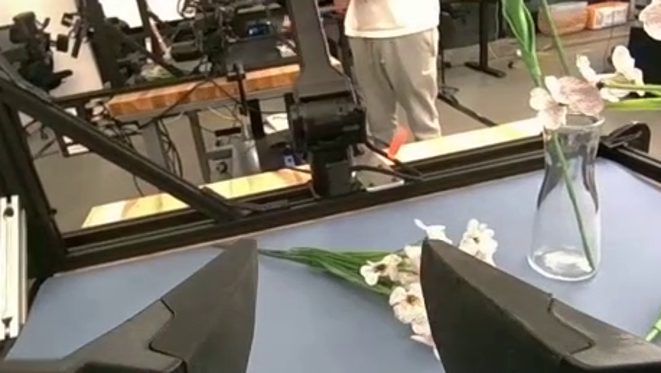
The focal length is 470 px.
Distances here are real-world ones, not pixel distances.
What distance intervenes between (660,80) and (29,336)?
12.021ft

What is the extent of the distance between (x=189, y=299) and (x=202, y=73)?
5.247 feet

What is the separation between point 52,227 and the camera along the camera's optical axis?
0.529 metres

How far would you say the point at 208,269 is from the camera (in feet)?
0.279

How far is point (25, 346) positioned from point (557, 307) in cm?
49.7

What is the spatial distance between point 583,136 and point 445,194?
0.241 meters

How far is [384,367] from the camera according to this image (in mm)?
360

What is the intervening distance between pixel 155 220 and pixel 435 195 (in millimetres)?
363

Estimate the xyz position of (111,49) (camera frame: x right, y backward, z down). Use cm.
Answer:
(-89.8, -186.8, -56.0)

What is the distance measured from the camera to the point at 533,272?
0.445m

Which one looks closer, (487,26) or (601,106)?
(601,106)

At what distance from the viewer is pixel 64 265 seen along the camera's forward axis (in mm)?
544

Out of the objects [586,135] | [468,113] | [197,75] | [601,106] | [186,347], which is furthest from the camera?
[468,113]

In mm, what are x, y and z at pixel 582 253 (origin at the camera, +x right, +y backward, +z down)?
(223, -426, 59)

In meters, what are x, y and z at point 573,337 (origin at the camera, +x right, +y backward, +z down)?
(0.033, -0.065, 0.020)

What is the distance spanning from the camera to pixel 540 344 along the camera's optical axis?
0.066 m

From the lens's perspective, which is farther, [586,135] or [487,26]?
[487,26]

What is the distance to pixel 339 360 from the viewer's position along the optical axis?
371 millimetres

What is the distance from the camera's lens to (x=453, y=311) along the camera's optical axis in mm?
91

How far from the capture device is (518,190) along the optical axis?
1.951 ft

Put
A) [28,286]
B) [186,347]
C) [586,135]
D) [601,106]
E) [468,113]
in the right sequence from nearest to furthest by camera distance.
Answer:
[186,347] → [601,106] → [586,135] → [28,286] → [468,113]

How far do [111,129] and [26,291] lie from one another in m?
1.153

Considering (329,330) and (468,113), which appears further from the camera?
(468,113)
